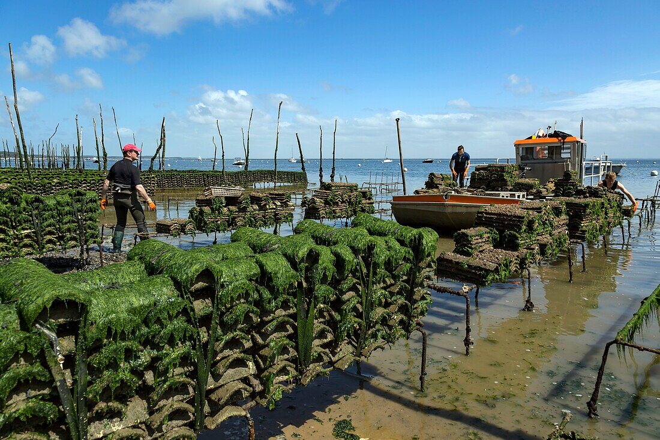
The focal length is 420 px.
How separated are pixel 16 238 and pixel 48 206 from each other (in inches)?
45.1

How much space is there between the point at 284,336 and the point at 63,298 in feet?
8.46

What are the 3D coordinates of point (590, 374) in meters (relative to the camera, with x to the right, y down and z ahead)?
(4.55, 2.70, 7.33)

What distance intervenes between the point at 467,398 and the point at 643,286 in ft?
30.1

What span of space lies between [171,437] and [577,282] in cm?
1264

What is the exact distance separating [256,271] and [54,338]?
1998 millimetres

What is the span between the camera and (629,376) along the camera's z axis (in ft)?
23.9

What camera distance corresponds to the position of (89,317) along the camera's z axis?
134 inches

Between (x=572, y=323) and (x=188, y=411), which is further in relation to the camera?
(x=572, y=323)

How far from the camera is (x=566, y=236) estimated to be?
12.5 m

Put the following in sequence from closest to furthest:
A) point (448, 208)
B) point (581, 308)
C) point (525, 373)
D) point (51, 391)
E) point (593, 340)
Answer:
point (51, 391) → point (525, 373) → point (593, 340) → point (581, 308) → point (448, 208)

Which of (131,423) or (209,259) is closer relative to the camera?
(131,423)

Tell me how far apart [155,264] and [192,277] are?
590 millimetres

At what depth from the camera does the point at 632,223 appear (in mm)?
25156

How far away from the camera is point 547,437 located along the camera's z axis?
5.32m

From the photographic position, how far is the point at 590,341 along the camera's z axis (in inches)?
340

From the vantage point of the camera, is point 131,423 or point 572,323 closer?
point 131,423

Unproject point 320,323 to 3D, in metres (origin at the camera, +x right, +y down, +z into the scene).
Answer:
(-0.13, 1.40, 5.65)

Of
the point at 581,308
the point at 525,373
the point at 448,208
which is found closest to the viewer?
the point at 525,373

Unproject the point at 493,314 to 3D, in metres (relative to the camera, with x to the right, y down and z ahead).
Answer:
(3.96, 2.30, 10.15)

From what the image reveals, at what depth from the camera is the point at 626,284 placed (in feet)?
41.3

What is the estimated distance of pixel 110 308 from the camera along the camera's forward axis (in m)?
3.54

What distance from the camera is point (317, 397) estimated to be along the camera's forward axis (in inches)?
257
